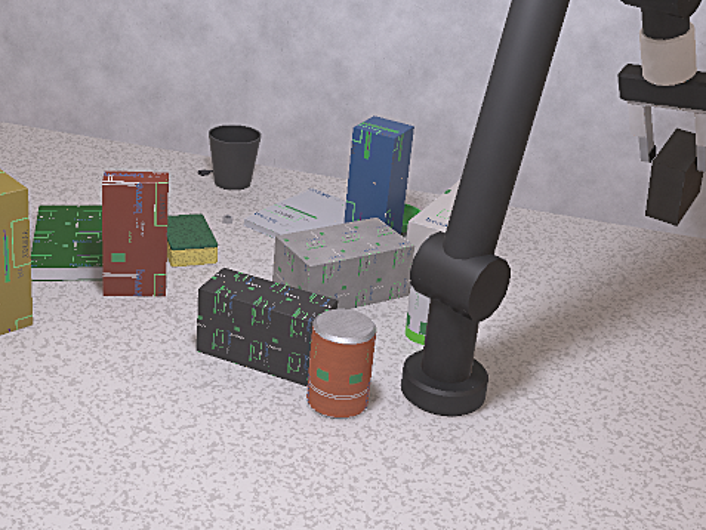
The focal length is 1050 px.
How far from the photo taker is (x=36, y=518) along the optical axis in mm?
1049

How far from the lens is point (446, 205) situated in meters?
1.660

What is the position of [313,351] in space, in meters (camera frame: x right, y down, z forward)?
(-0.046, 0.100, 1.227)

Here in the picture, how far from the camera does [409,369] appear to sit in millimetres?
1292

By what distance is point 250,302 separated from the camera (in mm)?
1282

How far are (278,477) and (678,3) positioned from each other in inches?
30.74

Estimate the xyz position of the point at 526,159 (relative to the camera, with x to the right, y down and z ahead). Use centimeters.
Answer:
(31.6, -19.4, 194.0)

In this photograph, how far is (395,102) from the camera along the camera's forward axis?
6.376 ft

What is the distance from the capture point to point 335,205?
5.757ft

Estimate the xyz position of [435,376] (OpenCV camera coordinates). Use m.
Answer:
(0.098, 0.133, 1.275)

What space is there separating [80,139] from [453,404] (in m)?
1.007

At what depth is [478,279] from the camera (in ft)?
3.899

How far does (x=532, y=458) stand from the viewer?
4.002 feet

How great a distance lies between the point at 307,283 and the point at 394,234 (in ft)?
0.551

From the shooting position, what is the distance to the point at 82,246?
4.985 ft
